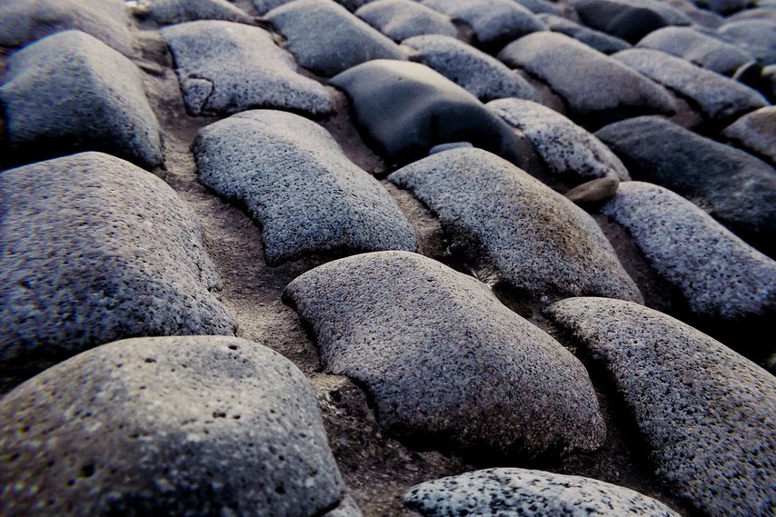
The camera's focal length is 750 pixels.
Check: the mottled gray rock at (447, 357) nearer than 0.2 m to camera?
no

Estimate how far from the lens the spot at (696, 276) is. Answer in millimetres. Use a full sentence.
The distance from the camera to the spot at (696, 276) is 661 mm.

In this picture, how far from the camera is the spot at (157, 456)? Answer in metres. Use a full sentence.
Seen from the camera, the spot at (157, 456) lies at a depth of 0.333 m.

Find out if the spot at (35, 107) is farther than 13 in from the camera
yes

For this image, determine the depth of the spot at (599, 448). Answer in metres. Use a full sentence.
The z-distance from the camera to the spot at (599, 448) is 0.479 m.

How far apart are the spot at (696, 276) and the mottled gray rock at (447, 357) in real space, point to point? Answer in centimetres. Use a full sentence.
The estimated distance from the mottled gray rock at (447, 357) to the spot at (696, 276) is 29.8 cm.

